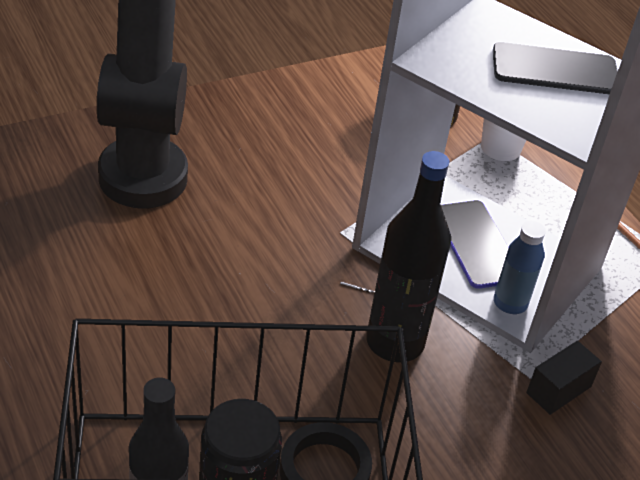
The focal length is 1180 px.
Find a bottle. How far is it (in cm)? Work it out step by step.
Pixel: (521, 269)
Edges: (504, 261), (539, 273)
Size in the image = sqrt((539 - 504)**2 + (273 - 261)**2) = 37 px
True size ~ 4.6 cm
Depth = focal length * true size / size in the image = 1180 * 4.6 / 37 = 146.7 cm
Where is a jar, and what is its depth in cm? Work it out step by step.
Pixel: (240, 442)
Edges: (201, 439), (281, 439)
Size in the image = 281 - 201 = 80 px
True size ~ 8.2 cm
Depth = focal length * true size / size in the image = 1180 * 8.2 / 80 = 121.0 cm
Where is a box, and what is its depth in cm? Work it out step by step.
Pixel: (563, 377)
Edges: (532, 398), (594, 355)
Size in the image = sqrt((594 - 532)**2 + (398 - 355)**2) = 75 px
True size ~ 9.1 cm
Depth = focal length * true size / size in the image = 1180 * 9.1 / 75 = 143.2 cm
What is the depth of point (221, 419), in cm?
121.7
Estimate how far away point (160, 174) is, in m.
1.619
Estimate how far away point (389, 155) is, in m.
1.519
